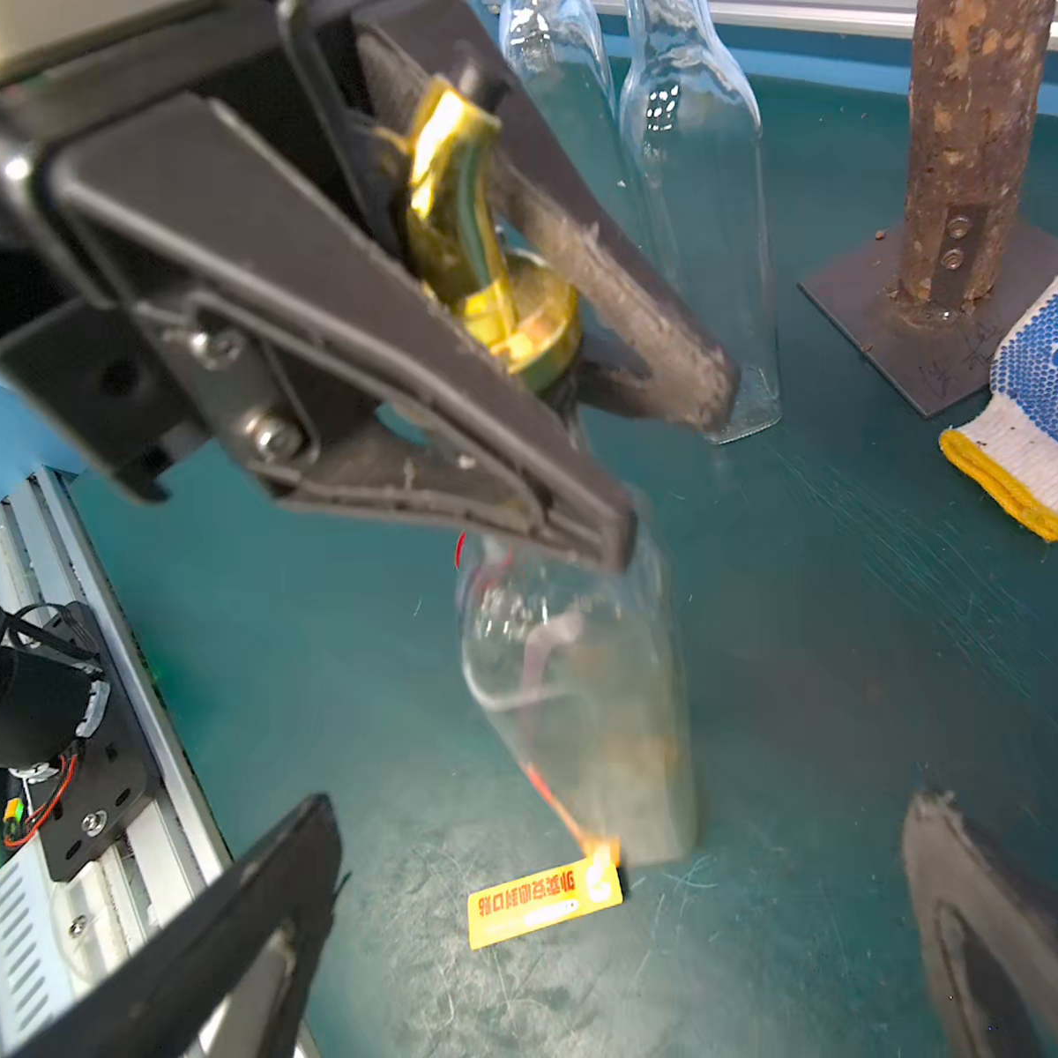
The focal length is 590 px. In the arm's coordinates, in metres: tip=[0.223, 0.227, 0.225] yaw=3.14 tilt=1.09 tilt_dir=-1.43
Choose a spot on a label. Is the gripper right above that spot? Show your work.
Label: at (510, 909)
Spot straight below the gripper: (738, 902)
Gap right in the picture: about -0.110 m
Gap up in the picture: about -0.002 m
Picture right, in the arm's axes = (cos(yaw), sin(yaw)) = (cos(3.14), sin(3.14)) = (-1.000, 0.002)
Picture up, in the arm's axes = (-sin(yaw), cos(yaw)) = (-0.002, -1.000)
Move = gap right * picture right + gap up * picture up = -0.110 * (-1.000, 0.002) + (-0.002) * (-0.002, -1.000) = (0.110, 0.002) m
Goal = tip + move = (0.223, 0.227) + (0.110, 0.002) = (0.333, 0.229) m
Distance to move = sqrt(0.110^2 + 0.002^2) = 0.110 m
Lined up (within 0.02 m)? 0.110 >= 0.02, so no
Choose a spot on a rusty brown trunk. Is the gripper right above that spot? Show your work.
Rusty brown trunk: at (980, 41)
Spot straight below the gripper: (738, 902)
Gap right in the picture: about 0.154 m
Gap up in the picture: about 0.285 m
Picture right, in the arm's axes = (cos(yaw), sin(yaw)) = (cos(3.14), sin(3.14)) = (-1.000, 0.002)
Picture up, in the arm's axes = (-sin(yaw), cos(yaw)) = (-0.002, -1.000)
Move = gap right * picture right + gap up * picture up = 0.154 * (-1.000, 0.002) + 0.285 * (-0.002, -1.000) = (-0.155, -0.285) m
Goal = tip + move = (0.223, 0.227) + (-0.155, -0.285) = (0.068, -0.058) m
Distance to move = sqrt((-0.155)^2 + (-0.285)^2) = 0.324 m
Lined up (within 0.02 m)? 0.324 >= 0.02, so no
